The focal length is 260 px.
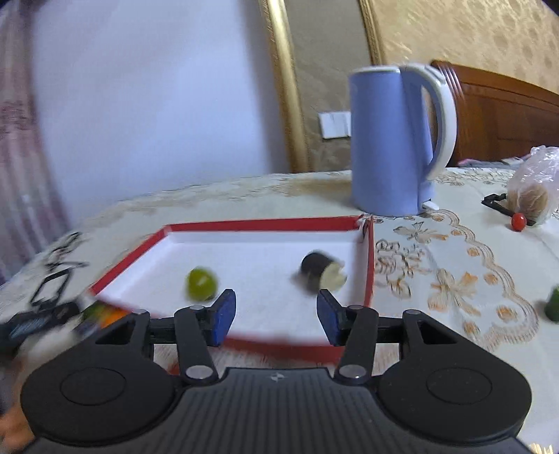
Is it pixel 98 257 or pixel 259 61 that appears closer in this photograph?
pixel 98 257

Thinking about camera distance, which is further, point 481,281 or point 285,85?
point 285,85

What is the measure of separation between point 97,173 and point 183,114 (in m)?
0.516

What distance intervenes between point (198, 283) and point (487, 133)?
1.206 metres

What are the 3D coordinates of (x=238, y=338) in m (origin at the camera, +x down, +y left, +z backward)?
(0.078, 0.028, -0.183)

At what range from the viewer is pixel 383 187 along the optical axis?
0.371 metres

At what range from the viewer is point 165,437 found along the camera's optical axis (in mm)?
34

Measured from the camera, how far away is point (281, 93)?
0.802 meters

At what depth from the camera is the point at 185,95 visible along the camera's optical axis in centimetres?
88.5

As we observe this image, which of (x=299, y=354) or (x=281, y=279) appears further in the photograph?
(x=281, y=279)

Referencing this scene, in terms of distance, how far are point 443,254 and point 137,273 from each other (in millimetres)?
414

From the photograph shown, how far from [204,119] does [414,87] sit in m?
0.829

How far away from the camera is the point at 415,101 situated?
30.2cm

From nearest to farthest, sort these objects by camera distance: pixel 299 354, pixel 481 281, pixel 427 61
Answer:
pixel 299 354
pixel 481 281
pixel 427 61

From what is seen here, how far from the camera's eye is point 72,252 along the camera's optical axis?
1.570 feet

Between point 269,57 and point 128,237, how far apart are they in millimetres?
800

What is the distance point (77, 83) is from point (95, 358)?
137.5 cm

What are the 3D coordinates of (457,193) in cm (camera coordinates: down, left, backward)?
(-7.7, -35.4, -41.7)

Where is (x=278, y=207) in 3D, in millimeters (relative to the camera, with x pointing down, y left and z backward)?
(-47, -5, -484)

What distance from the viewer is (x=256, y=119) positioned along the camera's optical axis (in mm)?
933

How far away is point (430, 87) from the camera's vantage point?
25.8 centimetres

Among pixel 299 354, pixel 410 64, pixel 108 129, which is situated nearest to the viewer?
pixel 299 354

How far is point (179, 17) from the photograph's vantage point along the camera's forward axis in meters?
0.730
